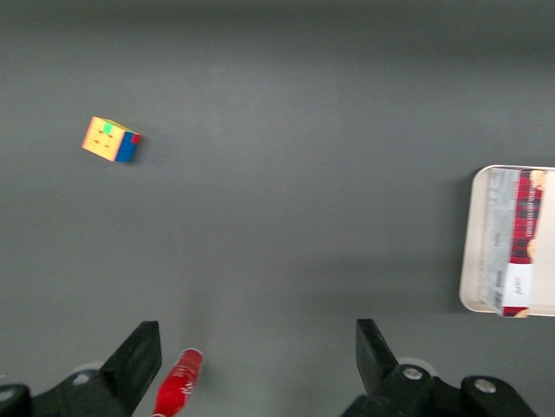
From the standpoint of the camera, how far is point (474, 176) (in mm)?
591

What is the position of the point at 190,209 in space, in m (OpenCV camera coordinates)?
(-0.162, -0.006, 0.608)

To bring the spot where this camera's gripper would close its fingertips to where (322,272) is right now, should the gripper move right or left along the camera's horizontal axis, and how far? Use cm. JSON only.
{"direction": "right", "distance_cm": 9.0}

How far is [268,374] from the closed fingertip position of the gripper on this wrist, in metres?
0.550

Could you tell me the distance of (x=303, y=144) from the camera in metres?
0.592

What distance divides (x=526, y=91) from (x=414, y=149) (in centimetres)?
21.1

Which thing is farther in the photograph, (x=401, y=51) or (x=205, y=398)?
(x=205, y=398)

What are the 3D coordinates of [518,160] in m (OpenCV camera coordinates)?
(0.420, -0.093, 0.588)

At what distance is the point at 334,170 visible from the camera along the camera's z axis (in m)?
0.597

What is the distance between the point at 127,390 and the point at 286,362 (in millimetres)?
574

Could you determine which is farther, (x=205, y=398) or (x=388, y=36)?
(x=205, y=398)

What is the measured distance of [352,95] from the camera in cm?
57.8

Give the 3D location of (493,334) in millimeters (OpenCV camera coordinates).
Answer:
(401, 228, 626)

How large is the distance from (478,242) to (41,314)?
2.719 ft

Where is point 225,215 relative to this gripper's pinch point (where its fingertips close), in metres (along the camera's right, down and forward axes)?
(-0.087, -0.049, 0.443)

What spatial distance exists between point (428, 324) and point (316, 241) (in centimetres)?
26.4

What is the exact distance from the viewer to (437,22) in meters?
0.557

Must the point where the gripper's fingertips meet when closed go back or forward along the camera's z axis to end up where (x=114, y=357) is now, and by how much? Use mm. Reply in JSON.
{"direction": "back", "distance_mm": 46}

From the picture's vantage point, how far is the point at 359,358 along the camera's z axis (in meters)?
0.141

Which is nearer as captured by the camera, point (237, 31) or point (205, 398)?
point (237, 31)

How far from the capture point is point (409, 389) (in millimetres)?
96

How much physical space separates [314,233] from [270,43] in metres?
0.336

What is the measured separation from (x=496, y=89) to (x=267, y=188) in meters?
0.428

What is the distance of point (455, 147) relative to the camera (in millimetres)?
586

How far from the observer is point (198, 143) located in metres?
0.591
